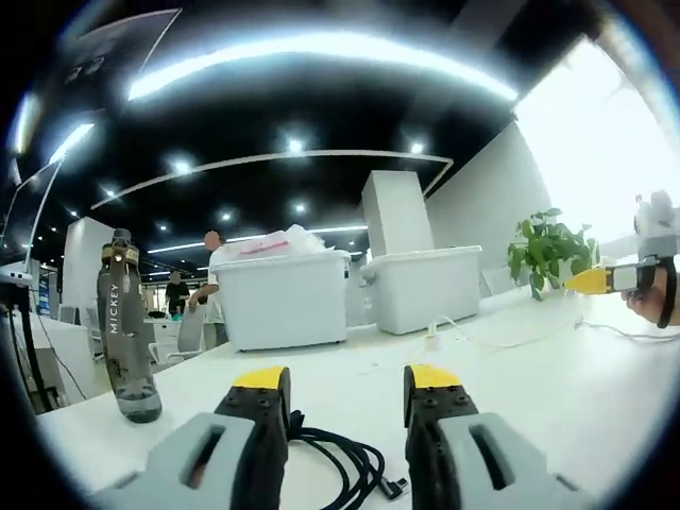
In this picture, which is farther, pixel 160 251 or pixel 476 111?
pixel 160 251

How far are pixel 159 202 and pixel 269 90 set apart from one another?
3022mm

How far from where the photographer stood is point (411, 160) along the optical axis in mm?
3271

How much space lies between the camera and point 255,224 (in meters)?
4.606

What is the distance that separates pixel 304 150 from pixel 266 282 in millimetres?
2456

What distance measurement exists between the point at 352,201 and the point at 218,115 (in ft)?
9.742

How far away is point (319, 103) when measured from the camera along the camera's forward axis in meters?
2.043

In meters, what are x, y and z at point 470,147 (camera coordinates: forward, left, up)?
(2.745, -1.876, 1.713)

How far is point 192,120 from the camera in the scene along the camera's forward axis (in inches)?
69.77

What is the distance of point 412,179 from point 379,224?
0.968m

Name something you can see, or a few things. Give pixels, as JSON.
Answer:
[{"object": "coiled black data cable", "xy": [338, 459]}, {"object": "smooth white desktop", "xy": [595, 372]}, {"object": "white desk", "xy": [553, 383]}]

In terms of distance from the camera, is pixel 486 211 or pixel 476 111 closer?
pixel 476 111

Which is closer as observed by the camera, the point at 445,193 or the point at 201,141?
the point at 201,141

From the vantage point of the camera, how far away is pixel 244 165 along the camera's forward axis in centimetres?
286.5

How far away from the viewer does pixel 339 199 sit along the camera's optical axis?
418.4cm

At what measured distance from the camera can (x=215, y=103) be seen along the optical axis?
1.680 metres

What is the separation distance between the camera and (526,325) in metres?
0.379

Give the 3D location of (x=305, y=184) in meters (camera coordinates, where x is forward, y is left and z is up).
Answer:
(3.596, 0.710, 1.261)
